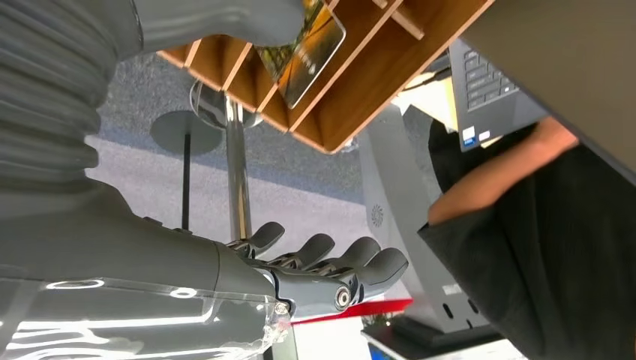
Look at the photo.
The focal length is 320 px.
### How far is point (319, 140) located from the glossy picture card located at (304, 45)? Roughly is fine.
7 cm

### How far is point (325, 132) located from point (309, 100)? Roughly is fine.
3 cm

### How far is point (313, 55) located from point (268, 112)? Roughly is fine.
5 cm

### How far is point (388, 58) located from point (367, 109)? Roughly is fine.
3 cm

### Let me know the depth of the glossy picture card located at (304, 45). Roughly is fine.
17 cm

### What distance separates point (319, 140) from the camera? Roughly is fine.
22 cm

